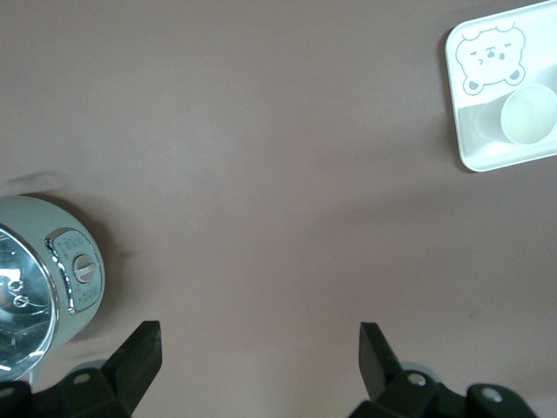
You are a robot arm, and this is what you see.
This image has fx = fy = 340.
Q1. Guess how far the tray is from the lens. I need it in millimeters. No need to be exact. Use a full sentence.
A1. Seen from the camera, the tray lies at a depth of 523 millimetres.

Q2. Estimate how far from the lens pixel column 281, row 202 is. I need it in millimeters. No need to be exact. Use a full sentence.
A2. Looking through the camera, pixel column 281, row 202 is about 543 millimetres away.

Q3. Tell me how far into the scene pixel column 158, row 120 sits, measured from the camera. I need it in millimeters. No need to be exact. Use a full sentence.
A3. Pixel column 158, row 120 appears at a camera distance of 522 millimetres.

